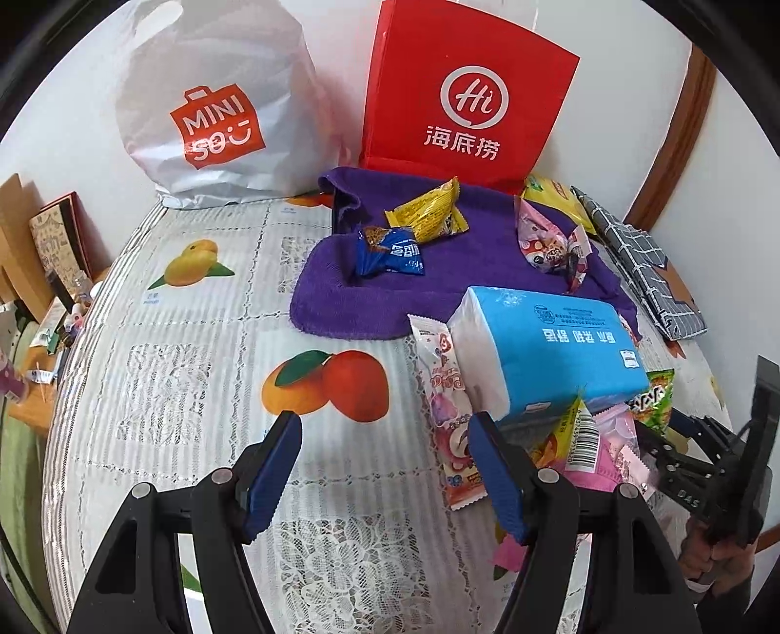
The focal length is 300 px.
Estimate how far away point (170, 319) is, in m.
0.194
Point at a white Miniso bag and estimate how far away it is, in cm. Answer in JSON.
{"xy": [215, 112], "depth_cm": 19.4}
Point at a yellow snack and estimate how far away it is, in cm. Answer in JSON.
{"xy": [429, 212], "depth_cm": 26.4}
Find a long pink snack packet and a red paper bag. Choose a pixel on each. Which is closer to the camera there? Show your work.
Long pink snack packet: at (446, 405), depth ≈ 17.2 cm
Red paper bag: at (463, 98), depth ≈ 24.8 cm
Compare the depths: 17.2 < 24.8
Answer: long pink snack packet
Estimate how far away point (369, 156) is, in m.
0.312
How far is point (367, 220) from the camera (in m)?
0.297
